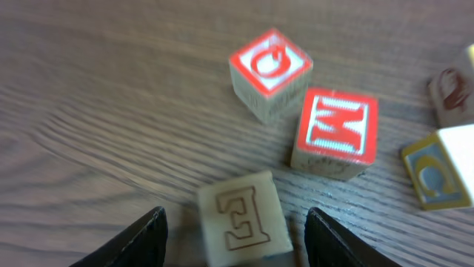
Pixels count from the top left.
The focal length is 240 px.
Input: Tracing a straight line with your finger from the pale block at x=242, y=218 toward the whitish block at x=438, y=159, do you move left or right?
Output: right
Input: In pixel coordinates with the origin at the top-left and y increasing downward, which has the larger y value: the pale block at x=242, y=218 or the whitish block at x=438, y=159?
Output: the pale block
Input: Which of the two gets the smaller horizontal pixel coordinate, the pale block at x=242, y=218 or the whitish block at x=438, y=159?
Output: the pale block
